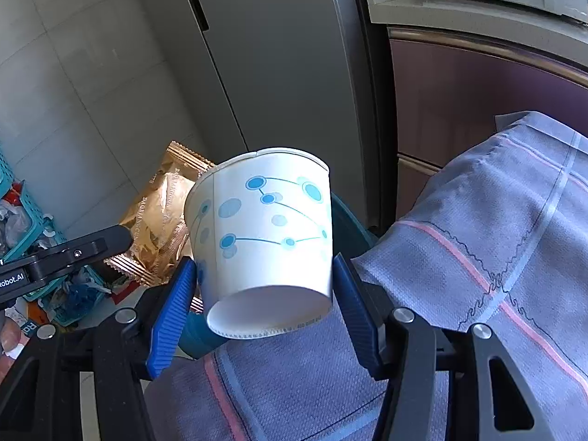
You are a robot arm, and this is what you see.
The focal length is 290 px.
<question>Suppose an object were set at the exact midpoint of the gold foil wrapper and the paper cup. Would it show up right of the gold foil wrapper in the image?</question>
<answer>yes</answer>
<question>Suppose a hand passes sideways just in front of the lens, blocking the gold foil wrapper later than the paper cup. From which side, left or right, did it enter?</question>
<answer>right</answer>
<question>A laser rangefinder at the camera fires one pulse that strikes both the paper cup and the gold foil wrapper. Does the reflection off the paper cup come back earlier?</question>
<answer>yes</answer>
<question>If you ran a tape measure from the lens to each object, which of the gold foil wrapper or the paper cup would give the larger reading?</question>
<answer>the gold foil wrapper</answer>
